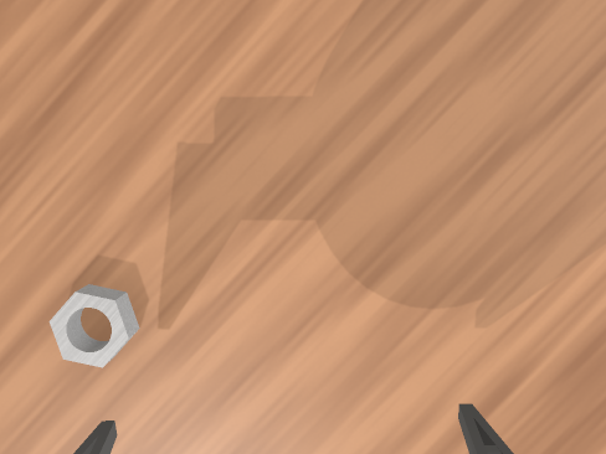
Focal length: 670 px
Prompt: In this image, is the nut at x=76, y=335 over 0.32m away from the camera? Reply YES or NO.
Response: NO

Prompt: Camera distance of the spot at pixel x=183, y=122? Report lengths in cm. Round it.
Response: The depth is 19cm.

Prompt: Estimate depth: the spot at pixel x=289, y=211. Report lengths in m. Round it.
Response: Somewhere near 0.19m.

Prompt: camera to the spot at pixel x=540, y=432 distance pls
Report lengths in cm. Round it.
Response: It's roughly 19cm from the lens.

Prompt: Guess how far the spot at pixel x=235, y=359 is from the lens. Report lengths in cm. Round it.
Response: Close to 20cm.

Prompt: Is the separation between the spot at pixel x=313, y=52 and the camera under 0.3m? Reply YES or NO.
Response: YES

